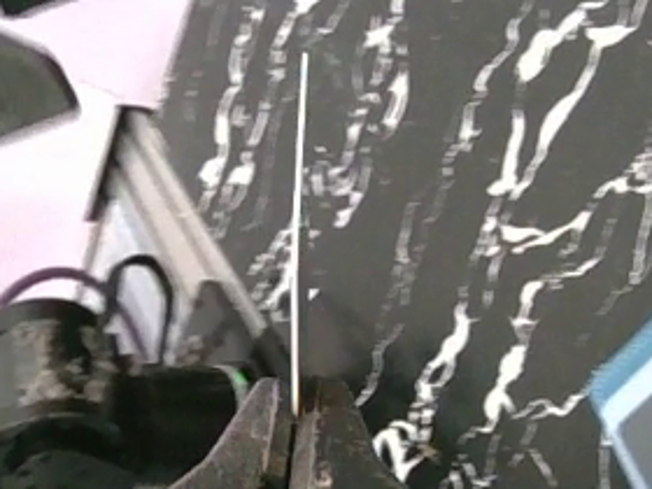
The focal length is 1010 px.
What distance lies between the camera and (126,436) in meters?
0.441

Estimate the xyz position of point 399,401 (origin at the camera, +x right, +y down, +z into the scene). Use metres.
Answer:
(0.030, 0.064, 0.408)

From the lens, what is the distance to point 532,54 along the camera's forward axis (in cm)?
36.6

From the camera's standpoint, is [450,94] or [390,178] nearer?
[450,94]

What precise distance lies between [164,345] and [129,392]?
0.172m

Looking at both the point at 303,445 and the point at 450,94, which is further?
the point at 450,94

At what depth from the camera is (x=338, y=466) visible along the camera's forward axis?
10.2cm

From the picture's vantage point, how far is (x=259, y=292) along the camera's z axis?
20.90 inches

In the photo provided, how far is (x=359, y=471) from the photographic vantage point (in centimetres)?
10.1

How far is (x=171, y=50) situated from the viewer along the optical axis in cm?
69.9

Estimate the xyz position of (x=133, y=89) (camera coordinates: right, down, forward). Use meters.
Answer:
(-0.139, -0.112, 0.741)

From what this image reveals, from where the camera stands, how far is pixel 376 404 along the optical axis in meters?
0.424

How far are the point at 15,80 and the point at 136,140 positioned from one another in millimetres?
560

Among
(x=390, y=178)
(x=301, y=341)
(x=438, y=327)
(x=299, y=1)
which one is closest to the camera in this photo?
(x=438, y=327)

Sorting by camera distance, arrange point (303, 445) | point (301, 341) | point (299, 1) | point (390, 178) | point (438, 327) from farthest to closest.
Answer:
1. point (299, 1)
2. point (301, 341)
3. point (390, 178)
4. point (438, 327)
5. point (303, 445)

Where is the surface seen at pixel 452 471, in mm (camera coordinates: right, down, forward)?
(47, 85, 372)

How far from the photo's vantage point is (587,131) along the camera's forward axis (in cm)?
33.5

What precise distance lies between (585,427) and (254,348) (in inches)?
9.48

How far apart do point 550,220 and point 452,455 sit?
0.096m

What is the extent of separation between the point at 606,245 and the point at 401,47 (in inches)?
6.27

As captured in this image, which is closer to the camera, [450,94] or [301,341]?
[450,94]

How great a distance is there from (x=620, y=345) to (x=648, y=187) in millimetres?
50

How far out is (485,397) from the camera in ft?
1.188
